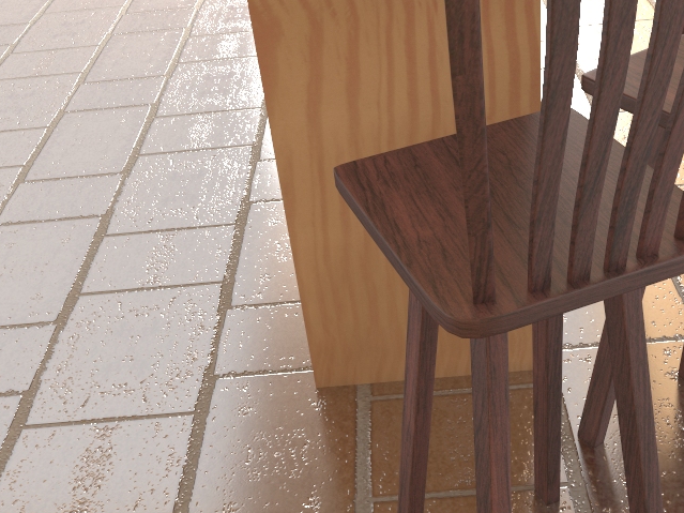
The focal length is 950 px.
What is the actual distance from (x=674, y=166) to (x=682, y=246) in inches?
5.3

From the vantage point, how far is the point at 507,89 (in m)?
1.82

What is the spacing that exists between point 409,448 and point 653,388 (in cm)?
77

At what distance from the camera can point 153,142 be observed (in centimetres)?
345

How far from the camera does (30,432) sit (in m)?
2.26

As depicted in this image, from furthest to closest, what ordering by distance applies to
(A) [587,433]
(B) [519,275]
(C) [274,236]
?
(C) [274,236] → (A) [587,433] → (B) [519,275]

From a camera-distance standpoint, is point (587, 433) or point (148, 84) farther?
point (148, 84)

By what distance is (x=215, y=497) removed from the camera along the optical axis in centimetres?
203

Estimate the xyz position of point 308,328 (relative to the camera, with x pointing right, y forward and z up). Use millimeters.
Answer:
(-74, 2165, -162)

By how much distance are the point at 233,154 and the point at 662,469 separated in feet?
6.21

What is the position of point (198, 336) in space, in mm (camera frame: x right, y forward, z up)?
(-369, 2484, -207)

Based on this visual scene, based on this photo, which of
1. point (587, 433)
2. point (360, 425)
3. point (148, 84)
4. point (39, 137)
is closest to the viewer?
point (587, 433)

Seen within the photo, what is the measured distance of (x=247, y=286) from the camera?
264 centimetres

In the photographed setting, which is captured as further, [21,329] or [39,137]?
[39,137]

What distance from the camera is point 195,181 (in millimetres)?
3178

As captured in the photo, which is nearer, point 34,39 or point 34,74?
point 34,74

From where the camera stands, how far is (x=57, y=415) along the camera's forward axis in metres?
2.30

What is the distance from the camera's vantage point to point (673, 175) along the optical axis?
1.03 metres

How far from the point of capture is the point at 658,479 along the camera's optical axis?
1382 millimetres

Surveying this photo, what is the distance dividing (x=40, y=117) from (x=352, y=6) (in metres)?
2.35

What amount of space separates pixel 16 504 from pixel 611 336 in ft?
4.55

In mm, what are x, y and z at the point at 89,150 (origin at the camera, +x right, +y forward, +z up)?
(-908, 3463, 382)

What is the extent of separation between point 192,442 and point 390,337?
0.50 meters
